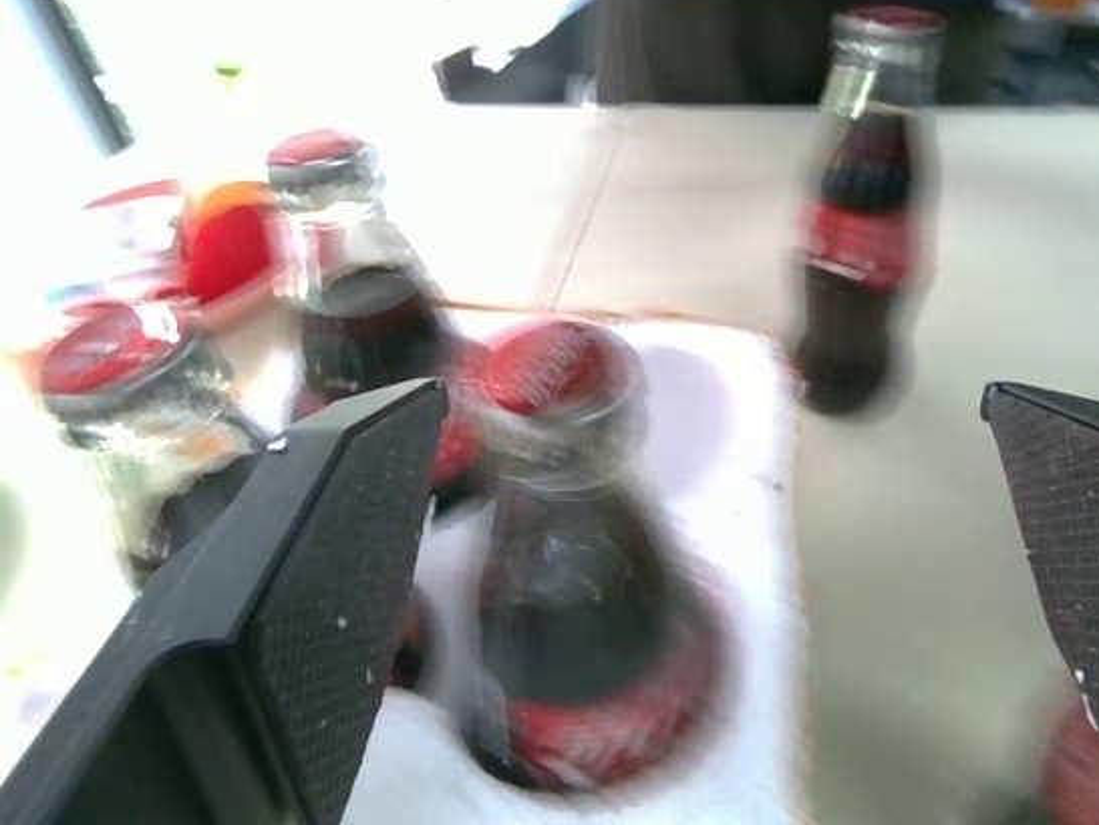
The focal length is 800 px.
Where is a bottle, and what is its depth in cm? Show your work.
Pixel: (860, 230)
Opposite edges: (838, 413), (889, 10)
Size in the image = sqrt((889 - 838)^2 + (413 - 10)^2) = 406 px
Actual size ≈ 17.5 cm
Distance from the camera = focal length * actual size / size in the image = 800 * 17.5 / 406 = 34.5 cm
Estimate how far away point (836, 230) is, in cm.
32.4
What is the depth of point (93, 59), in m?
0.885
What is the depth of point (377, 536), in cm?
7.9
